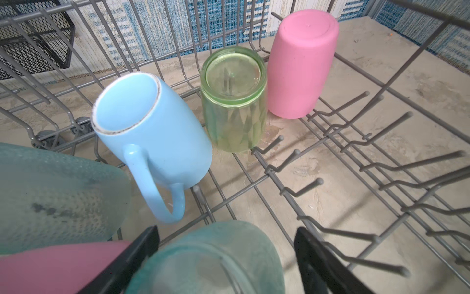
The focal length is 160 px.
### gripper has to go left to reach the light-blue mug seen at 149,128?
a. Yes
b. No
a

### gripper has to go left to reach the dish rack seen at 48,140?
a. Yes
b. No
a

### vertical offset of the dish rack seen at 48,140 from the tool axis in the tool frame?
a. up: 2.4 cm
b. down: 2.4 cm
b

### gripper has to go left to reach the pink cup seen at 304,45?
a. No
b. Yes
a

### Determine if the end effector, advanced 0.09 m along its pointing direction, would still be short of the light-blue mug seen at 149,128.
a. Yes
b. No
b

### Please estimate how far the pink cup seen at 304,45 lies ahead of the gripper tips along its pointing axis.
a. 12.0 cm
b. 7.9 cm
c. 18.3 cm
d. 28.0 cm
a

